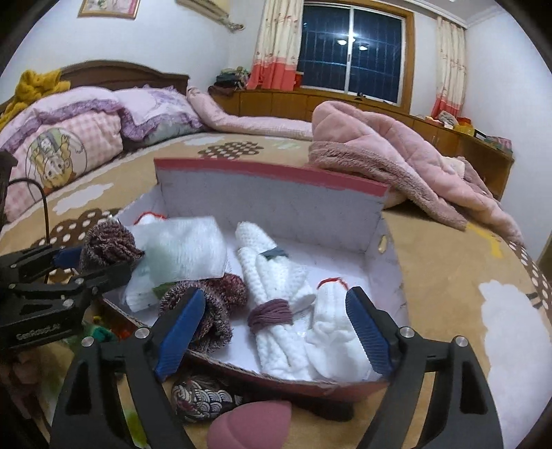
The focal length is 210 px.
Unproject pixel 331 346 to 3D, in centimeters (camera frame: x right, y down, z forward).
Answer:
(3.6, 7.4, 12.0)

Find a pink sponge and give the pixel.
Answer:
(248,428)

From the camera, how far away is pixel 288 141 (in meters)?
0.855

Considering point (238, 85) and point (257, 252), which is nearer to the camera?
point (257, 252)

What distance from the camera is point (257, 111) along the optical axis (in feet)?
6.831

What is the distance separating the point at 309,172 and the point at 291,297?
0.380ft

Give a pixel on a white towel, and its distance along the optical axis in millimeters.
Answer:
(183, 245), 157 millimeters

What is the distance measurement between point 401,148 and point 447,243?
0.843ft

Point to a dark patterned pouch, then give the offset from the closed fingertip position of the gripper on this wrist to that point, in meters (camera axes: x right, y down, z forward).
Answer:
(204, 401), offset (-0.040, 0.054, -0.047)

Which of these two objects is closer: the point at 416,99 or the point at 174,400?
the point at 174,400

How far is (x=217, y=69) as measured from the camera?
78.99 inches

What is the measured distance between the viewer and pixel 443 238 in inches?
10.92

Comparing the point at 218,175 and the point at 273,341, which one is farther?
the point at 218,175

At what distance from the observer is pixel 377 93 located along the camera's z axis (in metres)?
2.032

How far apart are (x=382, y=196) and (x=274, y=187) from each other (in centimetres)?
11.0

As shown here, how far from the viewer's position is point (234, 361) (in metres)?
0.130

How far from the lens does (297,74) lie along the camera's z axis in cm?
210.3

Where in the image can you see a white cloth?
(331, 328)

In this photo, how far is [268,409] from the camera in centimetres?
8.5

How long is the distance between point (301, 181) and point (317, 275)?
3.72 inches

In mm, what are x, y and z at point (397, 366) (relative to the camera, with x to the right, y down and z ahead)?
(42, 46, 54)

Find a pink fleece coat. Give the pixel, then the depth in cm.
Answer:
[397, 166], 32.2 cm
